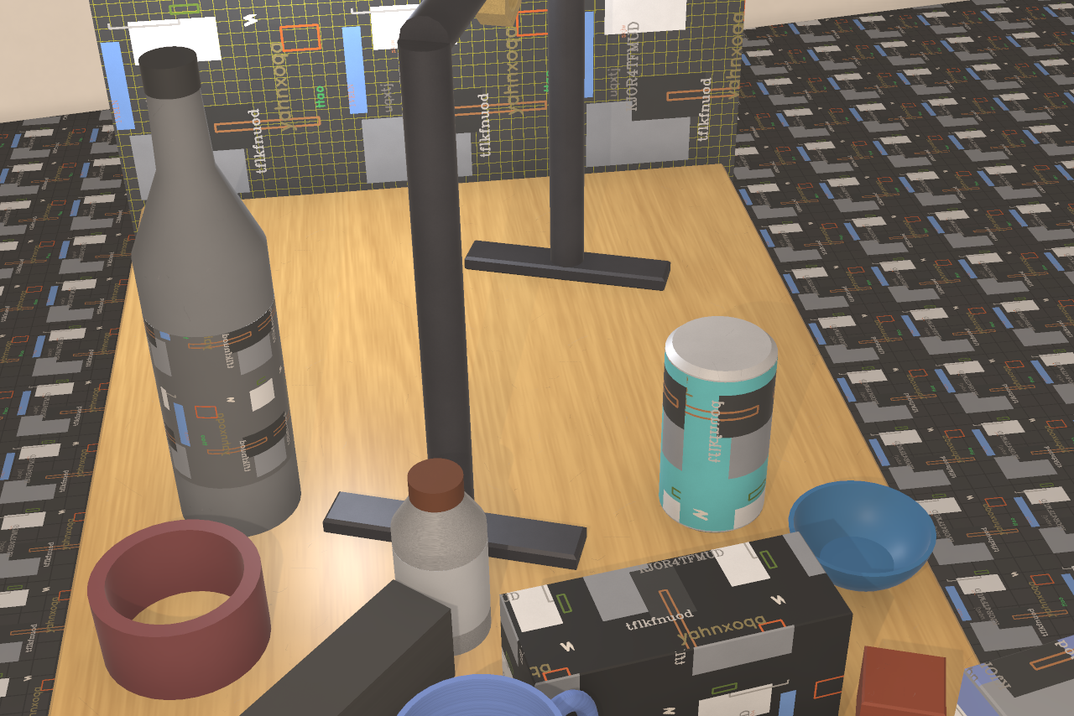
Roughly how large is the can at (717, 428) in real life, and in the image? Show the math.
Real span ≈ 13.3 cm
Edges: (713, 532), (722, 316)
Span in the image = √((722 − 713)² + (532 − 316)²) = 216 px
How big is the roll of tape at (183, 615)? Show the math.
Real span ≈ 10.4 cm
Edges: (160, 523), (203, 694)
Span in the image = √((203 − 160)² + (694 − 523)²) = 176 px
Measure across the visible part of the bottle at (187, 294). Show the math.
Real span ≈ 7.4 cm
Edges: (140, 304), (271, 279)
Span in the image = √((271 − 140)² + (304 − 279)²) = 133 px
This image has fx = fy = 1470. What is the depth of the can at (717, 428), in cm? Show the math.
Depth = focal length × real span / span in the image = 1470 × 13.3 / 216 = 90.5 cm
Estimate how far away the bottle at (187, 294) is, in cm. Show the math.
Depth = focal length × real span / span in the image = 1470 × 7.4 / 133 = 81.8 cm
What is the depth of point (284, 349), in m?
1.08
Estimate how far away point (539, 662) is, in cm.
70.0
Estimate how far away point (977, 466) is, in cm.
241.6
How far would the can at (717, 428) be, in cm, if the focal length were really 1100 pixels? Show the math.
Depth = focal length × real span / span in the image = 1100 × 13.3 / 216 = 67.7 cm
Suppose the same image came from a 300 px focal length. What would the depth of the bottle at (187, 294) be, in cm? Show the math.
Depth = focal length × real span / span in the image = 300 × 7.4 / 133 = 16.7 cm
